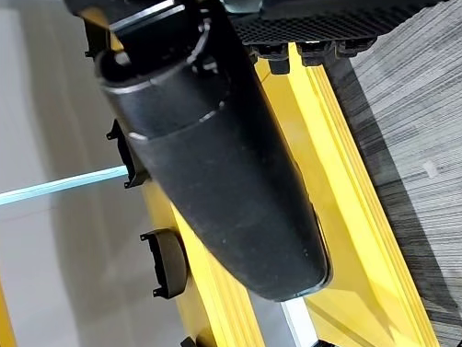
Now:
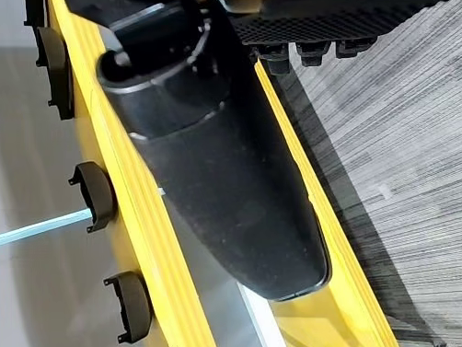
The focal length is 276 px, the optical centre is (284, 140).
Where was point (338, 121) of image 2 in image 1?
[383, 89]
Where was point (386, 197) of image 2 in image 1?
[431, 175]
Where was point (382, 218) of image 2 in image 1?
[423, 197]
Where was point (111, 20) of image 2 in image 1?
on the gripper
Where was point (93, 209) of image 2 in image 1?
[131, 164]
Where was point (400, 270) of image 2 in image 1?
[437, 251]
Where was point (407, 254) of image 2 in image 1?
[447, 236]
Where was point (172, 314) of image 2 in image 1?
[210, 274]
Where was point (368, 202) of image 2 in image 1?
[409, 179]
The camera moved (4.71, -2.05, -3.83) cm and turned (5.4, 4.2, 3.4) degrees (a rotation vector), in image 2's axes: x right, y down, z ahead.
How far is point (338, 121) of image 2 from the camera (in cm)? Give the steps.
Same point in image 1: (383, 89)
Lens distortion: small
Without the rotation = (383, 89) rotated by (-5.4, -4.2, -3.4) degrees = (357, 111)
Parallax in x = 357 - 338 = 19 px
Pixels from centre = 357 - 284 = 73 px
Depth = (focal length * move right - pixels from centre * move ahead) / parallax = (276 * 4.71 - 73 * (-3.83)) / 19 = (1299.96 - (-279.59)) / 19 = 1579.55 / 19 = 83.1 cm
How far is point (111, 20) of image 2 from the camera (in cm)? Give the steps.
Same point in image 1: it moves with the camera, so can't triangulate
Depth by eye ≈ 4.9 cm
